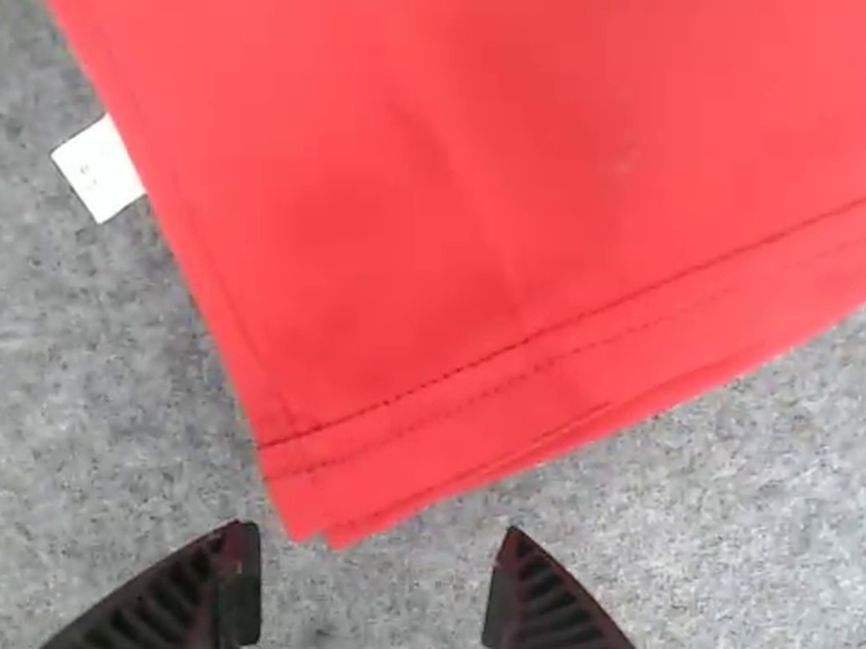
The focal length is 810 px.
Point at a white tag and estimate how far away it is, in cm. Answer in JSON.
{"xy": [99, 169], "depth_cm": 13.9}
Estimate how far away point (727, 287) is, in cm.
14.7
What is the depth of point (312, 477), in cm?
14.5
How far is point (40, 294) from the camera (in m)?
0.165
